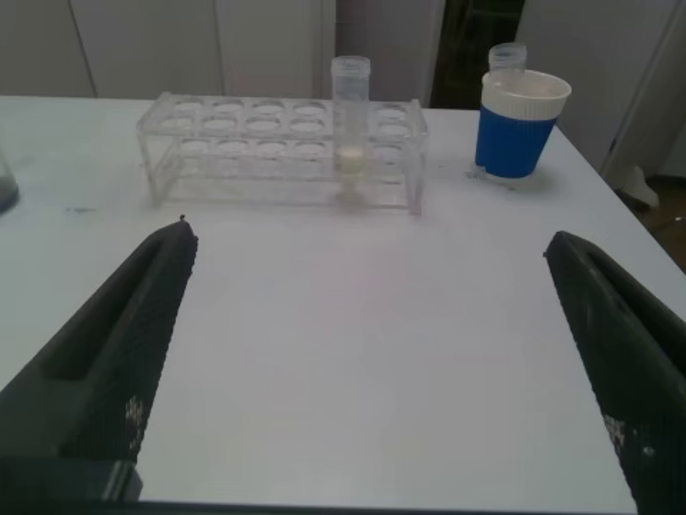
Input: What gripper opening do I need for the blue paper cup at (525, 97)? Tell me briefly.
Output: Close to 0.061m.
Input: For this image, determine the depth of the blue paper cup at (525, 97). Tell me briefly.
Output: 0.393m, roughly.
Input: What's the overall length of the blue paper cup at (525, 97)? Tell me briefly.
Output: About 0.101m.
